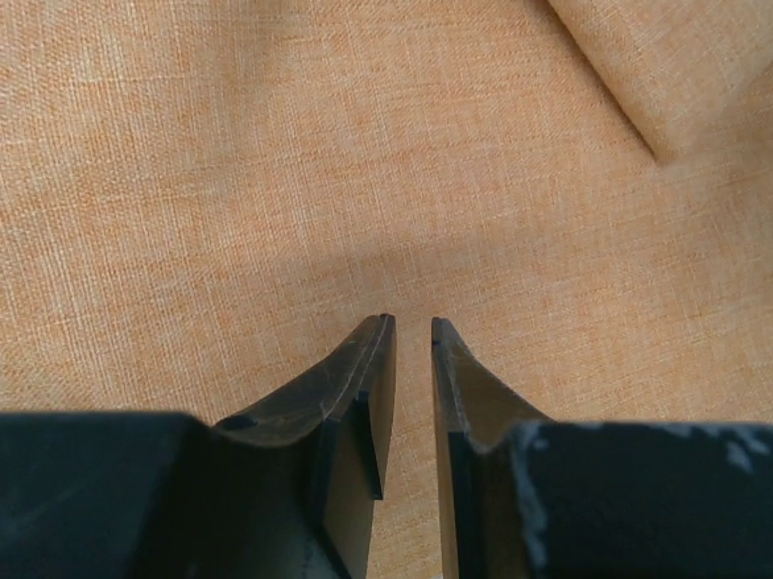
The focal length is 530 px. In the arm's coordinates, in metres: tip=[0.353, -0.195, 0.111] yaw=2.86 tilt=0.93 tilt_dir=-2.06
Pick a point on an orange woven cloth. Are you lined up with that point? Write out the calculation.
Orange woven cloth: at (570, 151)
Spot straight below the gripper: (358, 304)
Offset right in the image ≈ 0.104 m
Offset up in the image ≈ 0.075 m
Image right, in the arm's axes = (cos(yaw), sin(yaw)) = (cos(2.86), sin(2.86)) = (-0.961, 0.278)
Image up, in the arm's axes = (-sin(yaw), cos(yaw)) = (-0.278, -0.961)
Move = offset right × image right + offset up × image up = 0.104 × (-0.961, 0.278) + 0.075 × (-0.278, -0.961) = (-0.121, -0.043) m
Goal = tip + move = (0.353, -0.195) + (-0.121, -0.043) = (0.232, -0.238) m
Distance to move = √((-0.121)² + (-0.043)²) = 0.128 m
Lined up (within 0.02 m)? 0.128 ≥ 0.02, so no
